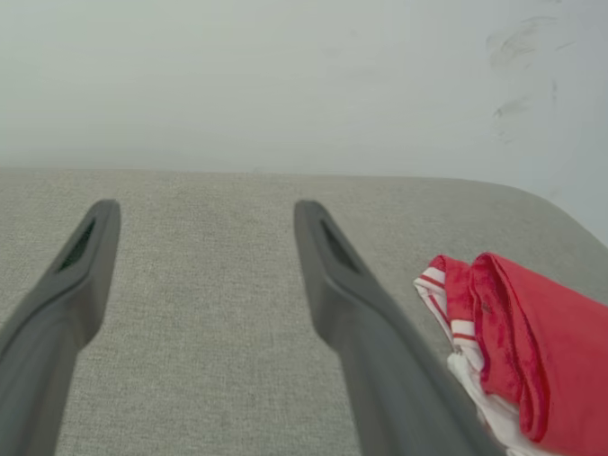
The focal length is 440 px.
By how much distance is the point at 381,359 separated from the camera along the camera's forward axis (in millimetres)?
76

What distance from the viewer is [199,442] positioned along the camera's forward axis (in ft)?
0.781

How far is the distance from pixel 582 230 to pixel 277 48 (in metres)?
0.395

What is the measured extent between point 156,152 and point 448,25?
16.97 inches

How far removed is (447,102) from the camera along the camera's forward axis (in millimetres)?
655

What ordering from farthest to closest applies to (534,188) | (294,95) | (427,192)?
(534,188) > (294,95) > (427,192)

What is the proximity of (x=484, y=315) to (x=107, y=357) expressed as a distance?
236mm

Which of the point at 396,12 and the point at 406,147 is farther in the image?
the point at 406,147

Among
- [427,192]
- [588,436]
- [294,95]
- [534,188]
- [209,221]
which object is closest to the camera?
[588,436]

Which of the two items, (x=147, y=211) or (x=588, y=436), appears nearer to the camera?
(x=588, y=436)

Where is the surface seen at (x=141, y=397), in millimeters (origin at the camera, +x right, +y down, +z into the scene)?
(-93, 99, 249)

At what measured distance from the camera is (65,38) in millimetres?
519

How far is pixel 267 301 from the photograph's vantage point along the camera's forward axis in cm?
32.3

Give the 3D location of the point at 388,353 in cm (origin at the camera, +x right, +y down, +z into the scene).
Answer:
(1.3, 2.0, 7.7)

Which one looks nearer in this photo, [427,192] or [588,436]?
[588,436]

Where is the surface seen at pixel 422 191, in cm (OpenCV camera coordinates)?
(12.1, -4.0, 50.0)

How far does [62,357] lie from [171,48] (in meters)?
0.568

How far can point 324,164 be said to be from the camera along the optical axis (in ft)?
2.239

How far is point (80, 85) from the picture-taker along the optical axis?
0.557 meters

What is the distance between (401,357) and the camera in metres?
0.076

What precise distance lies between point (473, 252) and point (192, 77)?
1.318 feet

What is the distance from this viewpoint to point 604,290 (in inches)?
15.89

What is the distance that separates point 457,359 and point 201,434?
0.530 feet
